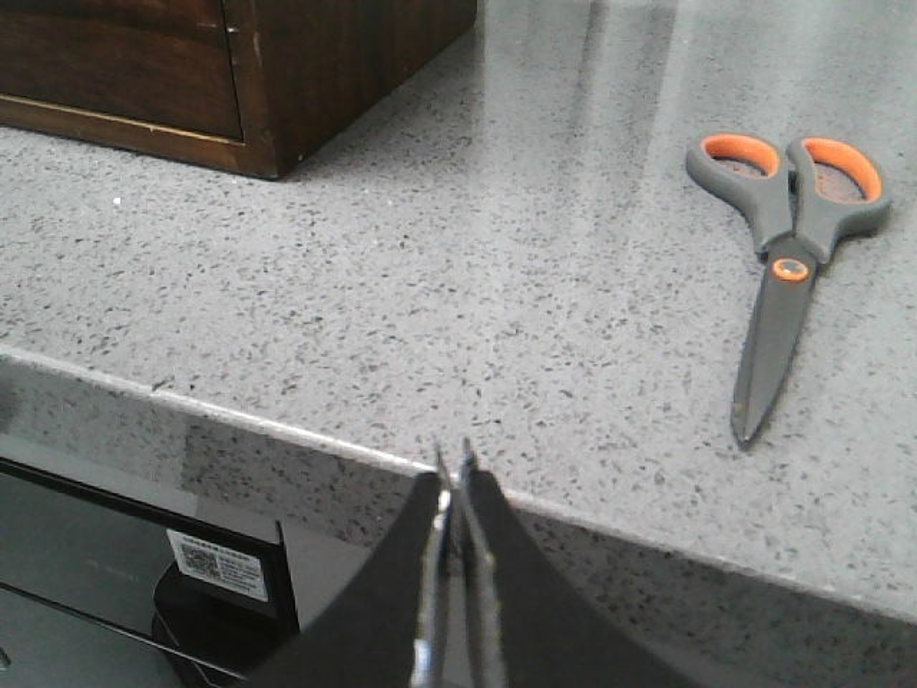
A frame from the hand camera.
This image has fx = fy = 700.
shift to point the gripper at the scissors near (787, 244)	right 11.6 centimeters, up 1.1 centimeters
